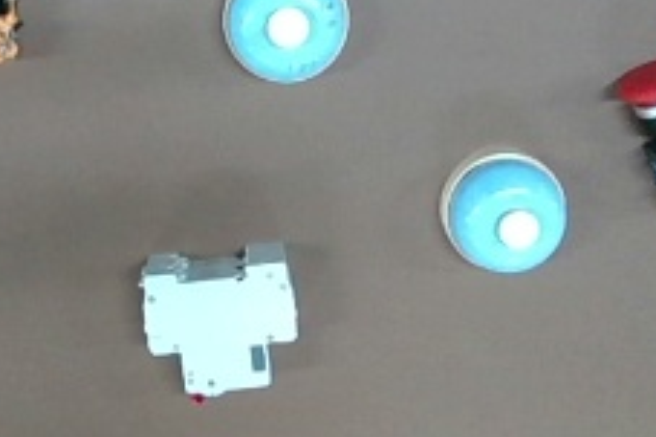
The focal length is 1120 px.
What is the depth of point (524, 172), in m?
0.57
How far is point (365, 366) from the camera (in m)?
0.61
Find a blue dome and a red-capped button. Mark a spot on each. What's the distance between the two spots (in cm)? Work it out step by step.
Blue dome: pixel (284, 7), depth ≈ 54.6 cm
Red-capped button: pixel (651, 82), depth ≈ 56.3 cm
Difference across the image ≈ 19.0 cm
Depth difference = 56.3 - 54.6 = 1.7 cm
Total distance = √(difference across the image² + depth difference²) = √(19.0² + 1.7²) = 19.1 cm
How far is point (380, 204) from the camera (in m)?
0.60
